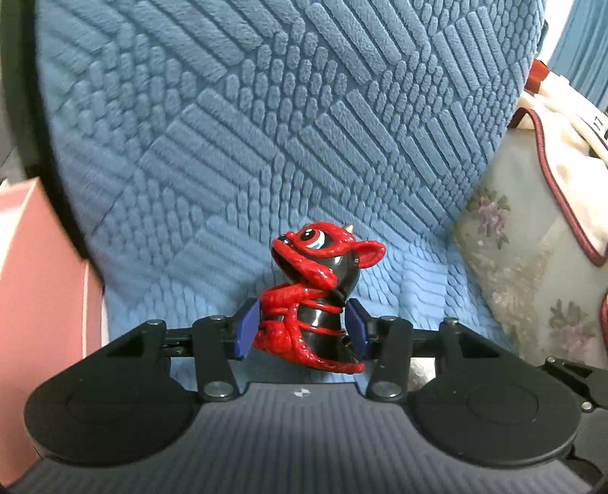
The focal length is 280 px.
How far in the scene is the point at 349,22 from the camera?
12.5 centimetres

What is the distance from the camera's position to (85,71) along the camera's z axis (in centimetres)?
9.2

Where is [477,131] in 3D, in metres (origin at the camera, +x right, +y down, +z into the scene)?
(0.155, -0.096, 0.205)

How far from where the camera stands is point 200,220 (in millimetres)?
190

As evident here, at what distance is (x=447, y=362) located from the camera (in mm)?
68

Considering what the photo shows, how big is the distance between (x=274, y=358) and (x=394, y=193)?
169mm

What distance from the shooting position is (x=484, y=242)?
0.274 meters

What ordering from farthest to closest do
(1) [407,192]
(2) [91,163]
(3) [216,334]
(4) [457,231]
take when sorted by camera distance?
(4) [457,231] → (1) [407,192] → (2) [91,163] → (3) [216,334]

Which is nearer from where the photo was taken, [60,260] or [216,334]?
[216,334]

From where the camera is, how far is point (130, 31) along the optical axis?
9.0 cm

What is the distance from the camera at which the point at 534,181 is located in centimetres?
20.9

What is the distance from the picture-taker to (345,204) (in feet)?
0.754

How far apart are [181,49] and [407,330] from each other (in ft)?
0.526

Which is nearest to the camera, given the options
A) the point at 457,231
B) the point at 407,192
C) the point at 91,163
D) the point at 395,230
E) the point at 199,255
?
the point at 91,163

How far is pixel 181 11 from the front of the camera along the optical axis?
0.309 feet

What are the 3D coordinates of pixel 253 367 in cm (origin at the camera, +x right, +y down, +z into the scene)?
(-3.4, 9.0, 18.7)

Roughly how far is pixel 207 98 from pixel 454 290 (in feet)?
0.906

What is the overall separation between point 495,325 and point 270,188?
0.263m

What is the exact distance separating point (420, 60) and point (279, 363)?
23.1 cm

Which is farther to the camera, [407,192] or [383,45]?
[407,192]

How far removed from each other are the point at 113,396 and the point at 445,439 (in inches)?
2.91

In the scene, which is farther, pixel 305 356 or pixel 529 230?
pixel 529 230

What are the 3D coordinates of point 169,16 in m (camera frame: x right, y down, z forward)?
(-0.063, -0.107, 0.094)
